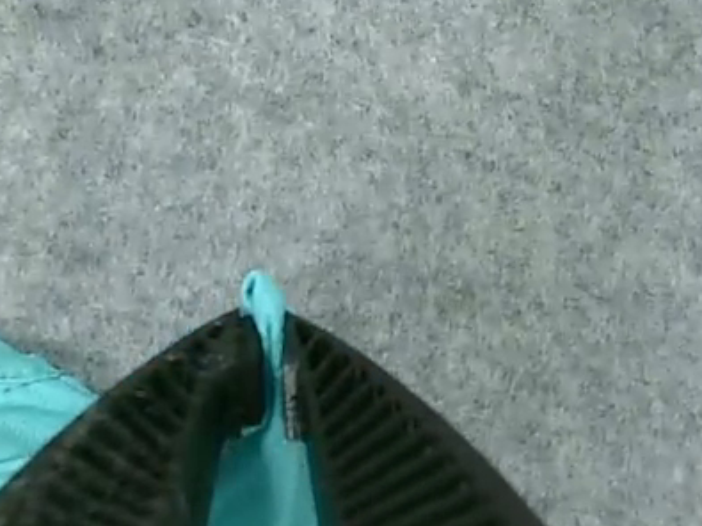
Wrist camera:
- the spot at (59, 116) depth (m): 0.178
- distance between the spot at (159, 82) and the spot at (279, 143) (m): 0.032
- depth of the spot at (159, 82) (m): 0.185
